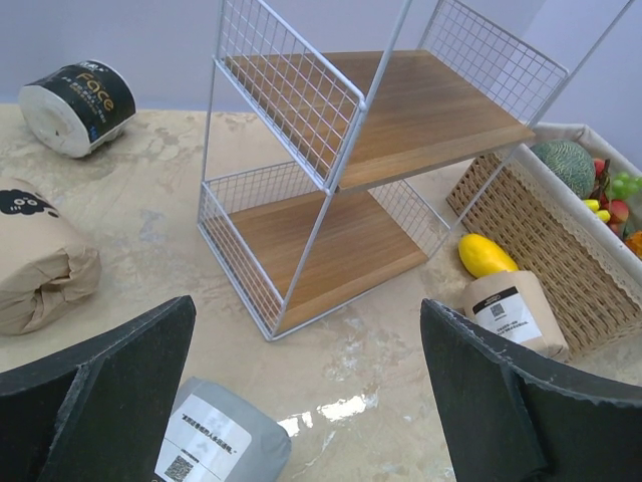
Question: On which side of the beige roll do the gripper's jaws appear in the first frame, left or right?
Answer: right

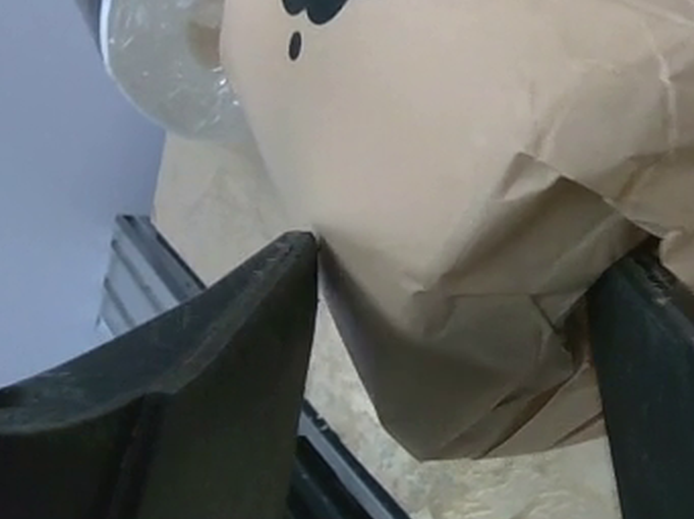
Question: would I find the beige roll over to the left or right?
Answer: right

